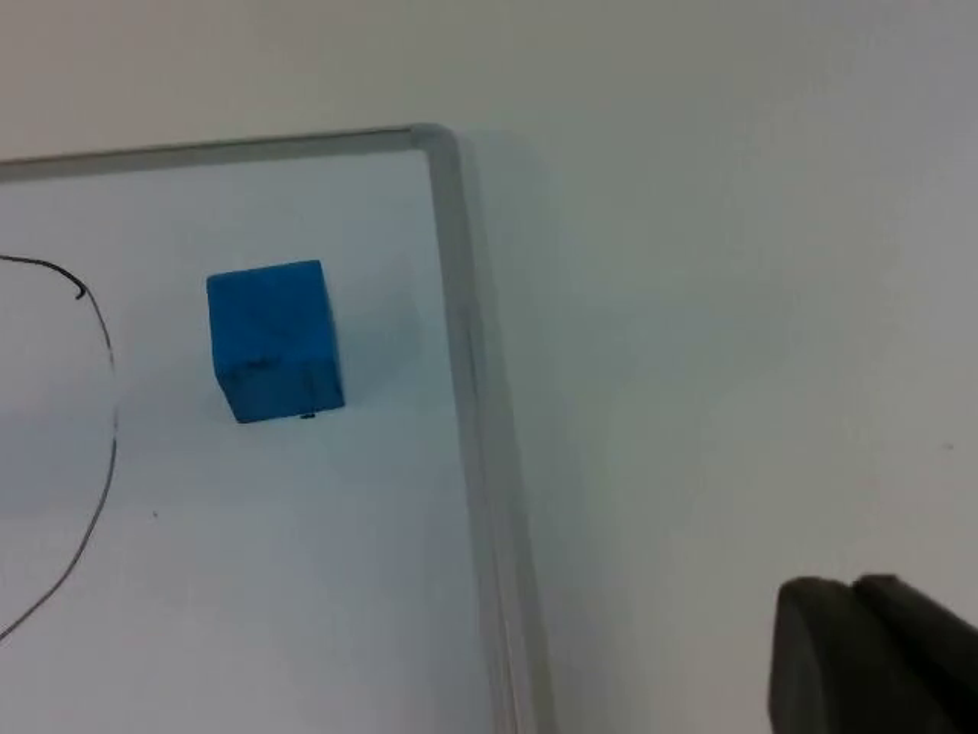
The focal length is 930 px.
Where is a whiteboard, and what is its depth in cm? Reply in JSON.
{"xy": [277, 577], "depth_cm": 39.9}
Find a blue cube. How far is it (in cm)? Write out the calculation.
Pixel: (272, 335)
Opposite edges: (262, 267), (283, 416)
Span in the image = √((283 − 262)² + (416 − 267)²) = 150 px
Physical span ≈ 6.8 cm
Distance from the camera = focal length × physical span ÷ span in the image = 930 × 6.8 ÷ 150 = 42.2 cm
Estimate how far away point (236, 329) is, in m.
0.392
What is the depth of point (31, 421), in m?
0.431
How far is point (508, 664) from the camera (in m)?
0.383
